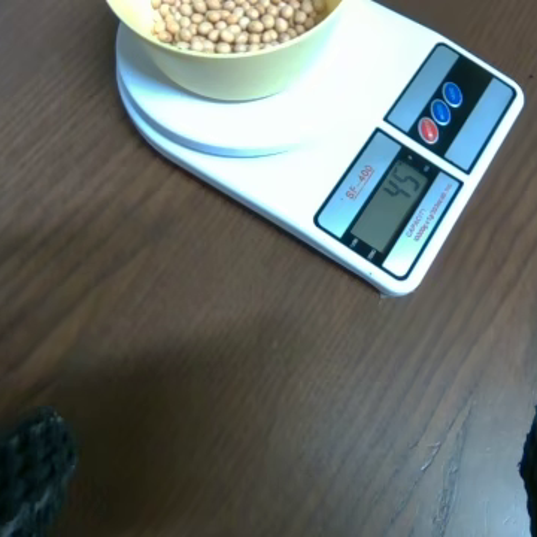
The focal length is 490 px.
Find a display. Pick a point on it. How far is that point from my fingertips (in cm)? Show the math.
Where the fingertips would meet: at (297, 440), depth ≈ 9.5 cm
Display: at (397, 196), depth ≈ 25.1 cm
Ahead = object depth - fingertip depth = 25.1 - 9.5 = 15.6 cm
Right of the fingertips ≈ 5.0 cm
Down from the fingertips ≈ -7.2 cm
Distance = sqrt(ahead^2 + right^2 + down^2) = sqrt(15.6^2 + 5.0^2 + (-7.2)^2) = 17.9 cm
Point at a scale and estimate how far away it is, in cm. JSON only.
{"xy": [354, 155], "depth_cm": 25.4}
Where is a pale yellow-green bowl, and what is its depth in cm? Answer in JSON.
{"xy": [248, 75], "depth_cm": 21.5}
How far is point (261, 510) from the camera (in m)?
0.215
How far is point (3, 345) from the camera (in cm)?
23.8
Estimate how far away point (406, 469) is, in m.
0.222
